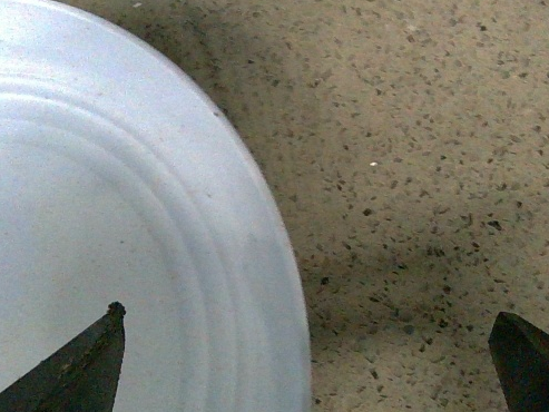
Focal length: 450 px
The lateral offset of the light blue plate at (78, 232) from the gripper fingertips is 6.6 cm left.
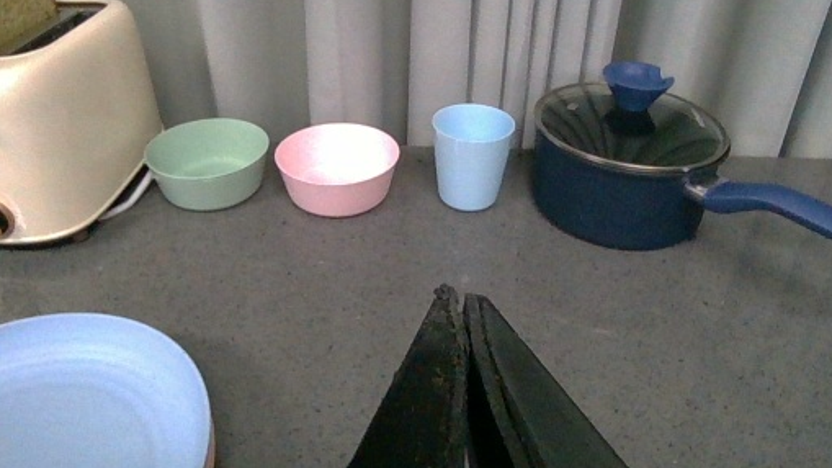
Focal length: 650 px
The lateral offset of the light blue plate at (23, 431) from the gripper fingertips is 22.5 cm left.
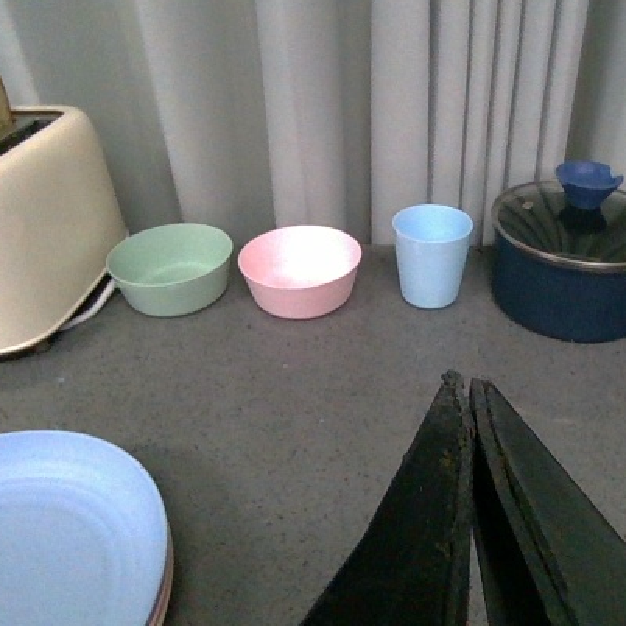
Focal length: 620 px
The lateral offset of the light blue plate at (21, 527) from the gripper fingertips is 23.6 cm left.
